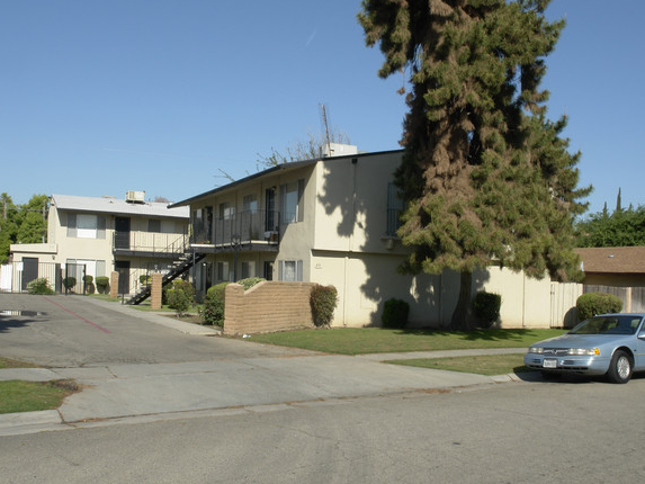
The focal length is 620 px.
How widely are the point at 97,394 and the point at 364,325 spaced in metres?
14.3

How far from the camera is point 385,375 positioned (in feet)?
43.2

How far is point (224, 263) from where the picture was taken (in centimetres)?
3167

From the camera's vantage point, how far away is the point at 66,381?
36.0 ft

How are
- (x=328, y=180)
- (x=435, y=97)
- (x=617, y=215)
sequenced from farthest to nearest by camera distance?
(x=617, y=215) > (x=328, y=180) > (x=435, y=97)

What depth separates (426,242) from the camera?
1835 centimetres

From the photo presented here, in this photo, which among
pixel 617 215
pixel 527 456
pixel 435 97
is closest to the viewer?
pixel 527 456

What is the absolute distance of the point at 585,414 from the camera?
931cm

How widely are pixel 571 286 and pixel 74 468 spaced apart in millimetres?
25562

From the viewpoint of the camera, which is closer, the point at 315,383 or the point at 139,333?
the point at 315,383

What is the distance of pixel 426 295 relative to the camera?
24.7 m

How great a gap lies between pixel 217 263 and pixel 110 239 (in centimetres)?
1528

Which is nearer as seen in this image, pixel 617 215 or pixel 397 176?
pixel 397 176

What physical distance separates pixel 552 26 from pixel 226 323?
13.6 meters

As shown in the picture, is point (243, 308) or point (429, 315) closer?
point (243, 308)

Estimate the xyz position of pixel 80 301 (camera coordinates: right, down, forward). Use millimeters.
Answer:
(-13322, 3254, 33784)

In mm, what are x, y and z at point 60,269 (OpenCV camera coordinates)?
(-17969, 1890, 42017)

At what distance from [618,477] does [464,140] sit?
14615mm

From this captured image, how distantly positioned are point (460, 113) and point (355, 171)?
497 centimetres

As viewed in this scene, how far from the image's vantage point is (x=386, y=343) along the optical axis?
1811 cm

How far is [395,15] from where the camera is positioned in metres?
19.4

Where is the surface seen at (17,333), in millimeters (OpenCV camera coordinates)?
(-8619, 2593, 17320)

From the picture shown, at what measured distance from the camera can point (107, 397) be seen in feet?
32.7
